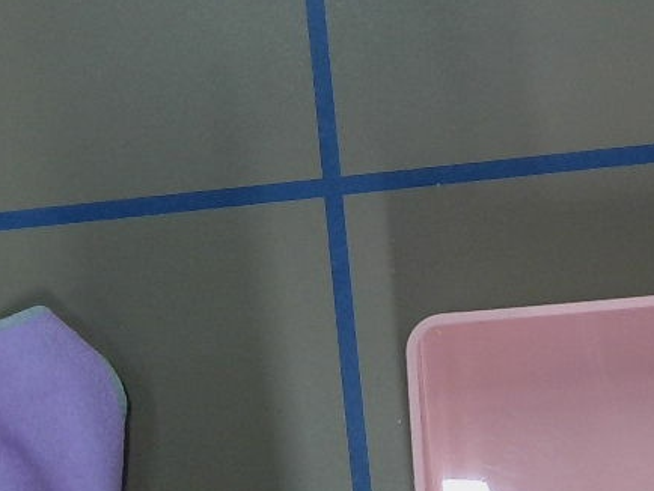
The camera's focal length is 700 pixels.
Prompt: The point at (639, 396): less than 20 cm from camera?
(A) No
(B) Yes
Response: A

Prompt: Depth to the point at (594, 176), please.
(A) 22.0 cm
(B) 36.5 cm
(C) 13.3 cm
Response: B

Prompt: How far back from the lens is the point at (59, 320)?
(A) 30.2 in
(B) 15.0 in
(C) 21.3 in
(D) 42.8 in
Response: B

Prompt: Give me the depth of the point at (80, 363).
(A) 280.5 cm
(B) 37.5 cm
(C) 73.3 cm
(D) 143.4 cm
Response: B

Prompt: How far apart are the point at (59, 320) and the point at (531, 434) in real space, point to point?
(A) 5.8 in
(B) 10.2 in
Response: B

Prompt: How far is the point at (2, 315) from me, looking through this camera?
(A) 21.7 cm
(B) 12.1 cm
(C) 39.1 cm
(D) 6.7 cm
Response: C

